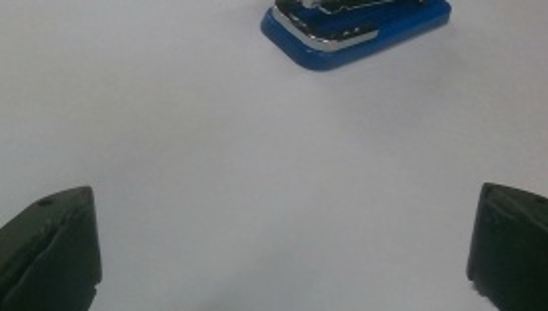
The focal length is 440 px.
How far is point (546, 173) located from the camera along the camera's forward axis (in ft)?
0.75

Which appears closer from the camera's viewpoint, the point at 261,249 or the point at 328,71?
the point at 261,249

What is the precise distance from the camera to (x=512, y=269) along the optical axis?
0.08 meters

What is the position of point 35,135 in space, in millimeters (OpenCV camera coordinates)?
(-105, -9, 185)

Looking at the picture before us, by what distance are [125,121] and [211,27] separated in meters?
0.10

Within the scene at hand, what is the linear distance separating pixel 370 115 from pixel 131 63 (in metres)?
0.13

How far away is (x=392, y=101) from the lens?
0.808 ft

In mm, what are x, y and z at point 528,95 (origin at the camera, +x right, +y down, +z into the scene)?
(152, -36, 275)

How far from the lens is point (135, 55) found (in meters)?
0.23

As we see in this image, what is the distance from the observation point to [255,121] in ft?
0.71

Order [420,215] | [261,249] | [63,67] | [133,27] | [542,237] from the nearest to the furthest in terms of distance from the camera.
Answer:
[542,237]
[261,249]
[420,215]
[63,67]
[133,27]

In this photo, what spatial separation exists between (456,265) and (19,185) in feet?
0.58

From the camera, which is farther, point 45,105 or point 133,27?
point 133,27

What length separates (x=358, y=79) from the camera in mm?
255

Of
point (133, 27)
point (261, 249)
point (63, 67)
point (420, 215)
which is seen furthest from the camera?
point (133, 27)

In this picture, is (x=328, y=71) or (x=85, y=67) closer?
(x=85, y=67)

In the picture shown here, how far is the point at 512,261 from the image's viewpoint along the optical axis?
0.271 ft

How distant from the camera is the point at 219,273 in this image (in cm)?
15.6

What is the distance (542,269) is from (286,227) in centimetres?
10.9

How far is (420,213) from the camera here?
0.20 meters

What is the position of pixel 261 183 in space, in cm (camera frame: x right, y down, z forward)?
(-0.6, 1.2, 18.9)

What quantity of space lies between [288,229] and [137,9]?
0.571ft

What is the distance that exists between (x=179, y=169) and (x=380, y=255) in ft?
0.30
